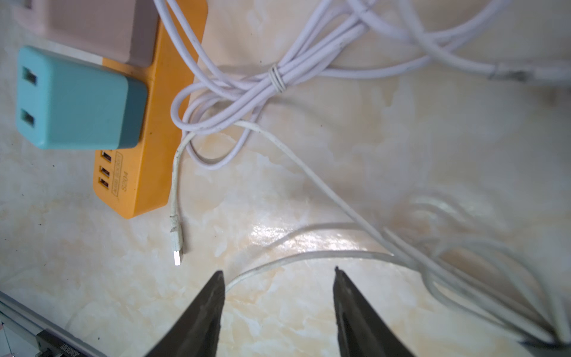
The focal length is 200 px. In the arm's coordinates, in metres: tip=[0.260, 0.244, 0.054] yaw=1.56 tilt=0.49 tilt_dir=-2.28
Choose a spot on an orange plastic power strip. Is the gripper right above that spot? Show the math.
Orange plastic power strip: pixel (131, 172)
Spot straight below the gripper: (304, 242)
Gap right in the image: about -0.114 m
Gap up in the image: about 0.041 m
Image right, in the arm's axes = (cos(yaw), sin(yaw)) = (cos(1.56), sin(1.56)) = (0.011, 1.000)
Image up, in the arm's axes = (-sin(yaw), cos(yaw)) = (-1.000, 0.011)
Move = gap right * image right + gap up * image up = -0.114 * (0.011, 1.000) + 0.041 * (-1.000, 0.011) = (-0.042, -0.114) m
Goal = tip + move = (0.260, 0.244) + (-0.042, -0.114) = (0.218, 0.130) m
Distance to move = sqrt((-0.042)^2 + (-0.114)^2) = 0.121 m
Lined up (within 0.02 m)? 0.121 >= 0.02, so no
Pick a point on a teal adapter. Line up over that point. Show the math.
Teal adapter: pixel (80, 106)
Spot straight below the gripper: (304, 242)
Gap right in the image: about -0.094 m
Gap up in the image: about 0.077 m
Image right, in the arm's axes = (cos(yaw), sin(yaw)) = (cos(1.56), sin(1.56)) = (0.011, 1.000)
Image up, in the arm's axes = (-sin(yaw), cos(yaw)) = (-1.000, 0.011)
Move = gap right * image right + gap up * image up = -0.094 * (0.011, 1.000) + 0.077 * (-1.000, 0.011) = (-0.078, -0.093) m
Goal = tip + move = (0.260, 0.244) + (-0.078, -0.093) = (0.182, 0.151) m
Distance to move = sqrt((-0.078)^2 + (-0.093)^2) = 0.121 m
Lined up before moving (within 0.02 m)? 0.121 >= 0.02, so no
